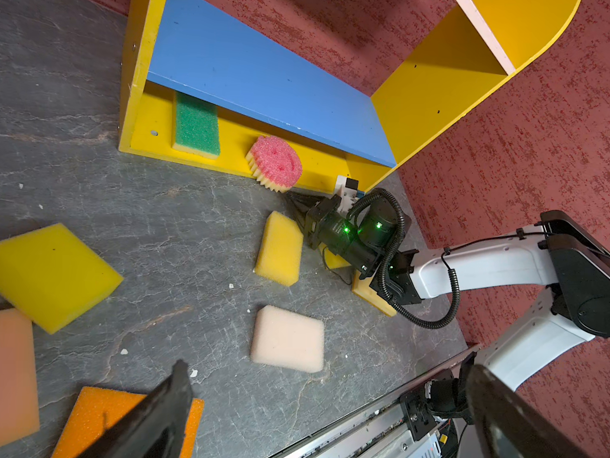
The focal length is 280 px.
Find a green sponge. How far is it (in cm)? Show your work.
Pixel: (196, 138)
Endpoints: (175, 124), (217, 125)
Apparent span = √((217 - 175)² + (125 - 124)²) = 42 px
Real span ≈ 6.7 cm
Depth = focal length · real span / apparent span = 280 · 6.7 / 42 = 44.7 cm
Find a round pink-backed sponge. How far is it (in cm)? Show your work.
Pixel: (276, 167)
Endpoints: (251, 147), (298, 180)
Apparent span = √((298 - 251)² + (180 - 147)²) = 57 px
Real span ≈ 10.4 cm
Depth = focal length · real span / apparent span = 280 · 10.4 / 57 = 51.1 cm
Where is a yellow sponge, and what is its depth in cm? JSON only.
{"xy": [39, 267], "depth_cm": 26.1}
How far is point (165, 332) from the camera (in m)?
0.34
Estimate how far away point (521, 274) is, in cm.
34.4
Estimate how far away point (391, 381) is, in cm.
53.7
